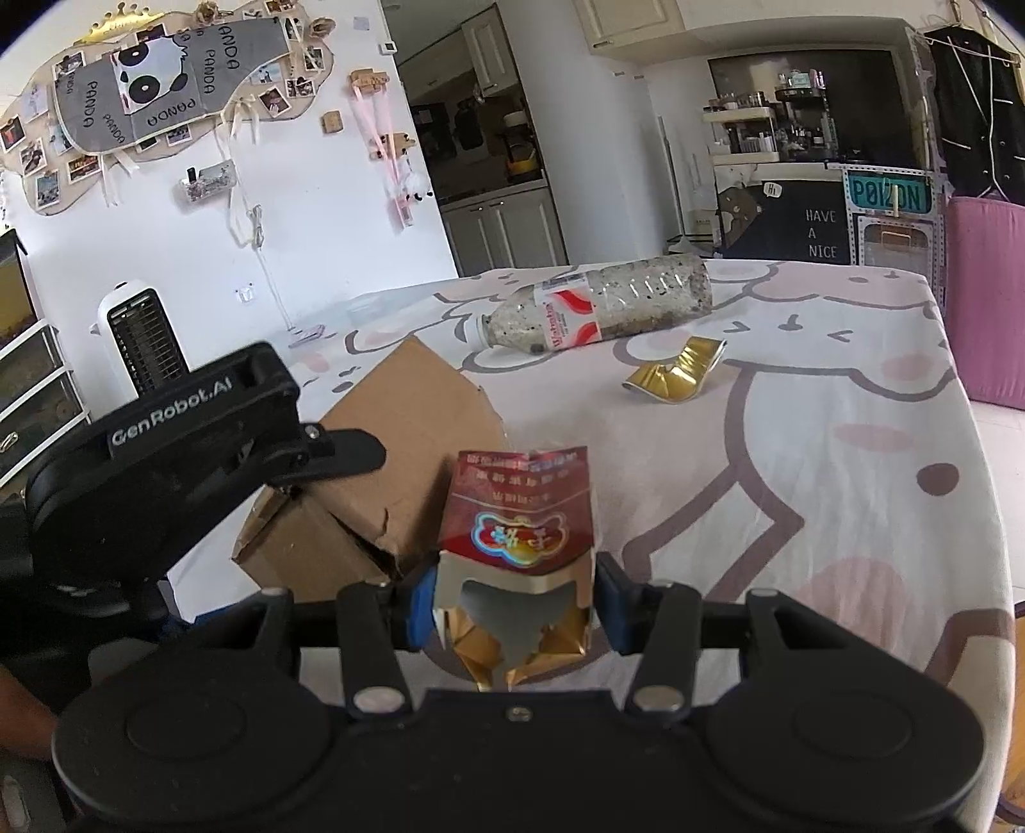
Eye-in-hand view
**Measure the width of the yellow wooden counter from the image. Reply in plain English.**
I can't spot any yellow wooden counter.

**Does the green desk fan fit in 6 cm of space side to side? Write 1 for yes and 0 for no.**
I don't see any green desk fan in this image.

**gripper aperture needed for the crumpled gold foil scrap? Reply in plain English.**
Just about 3 cm.

